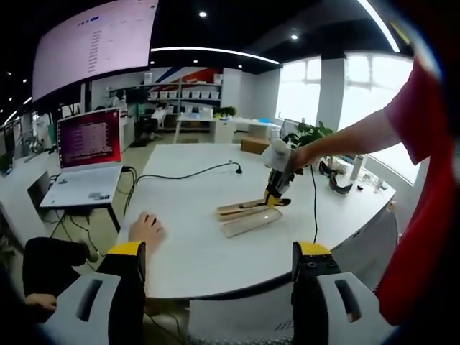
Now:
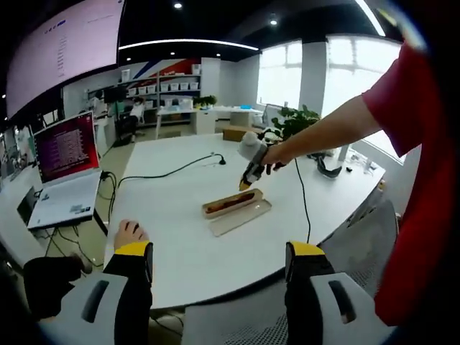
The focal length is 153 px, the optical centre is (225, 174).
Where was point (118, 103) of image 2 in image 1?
[139, 105]
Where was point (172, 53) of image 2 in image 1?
[195, 61]
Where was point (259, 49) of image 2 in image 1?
[280, 63]
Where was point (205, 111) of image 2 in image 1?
[225, 121]
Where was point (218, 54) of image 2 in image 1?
[239, 66]
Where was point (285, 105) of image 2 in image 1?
[303, 121]
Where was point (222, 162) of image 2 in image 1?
[239, 171]
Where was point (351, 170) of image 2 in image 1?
[361, 189]
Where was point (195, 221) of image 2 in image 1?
[208, 221]
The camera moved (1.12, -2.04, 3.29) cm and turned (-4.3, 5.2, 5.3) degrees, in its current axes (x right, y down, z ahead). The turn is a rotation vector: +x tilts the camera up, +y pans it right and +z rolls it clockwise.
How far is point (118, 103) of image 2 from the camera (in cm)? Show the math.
Match in image 1: (139, 105)
Lens distortion: too large to triangulate
Depth ~ 296.8 cm
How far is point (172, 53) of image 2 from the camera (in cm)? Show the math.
Match in image 1: (195, 61)
Lens distortion: too large to triangulate
Depth ~ 416.3 cm
